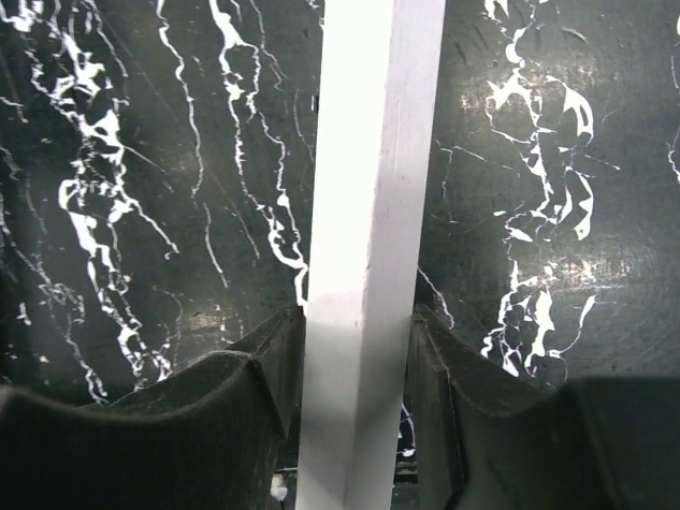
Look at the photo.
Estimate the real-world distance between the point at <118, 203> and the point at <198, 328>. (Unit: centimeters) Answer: 9.5 centimetres.
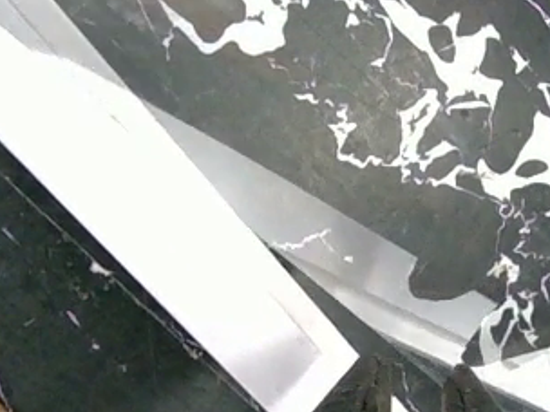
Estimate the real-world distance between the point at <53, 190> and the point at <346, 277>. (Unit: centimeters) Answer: 7.4 centimetres.
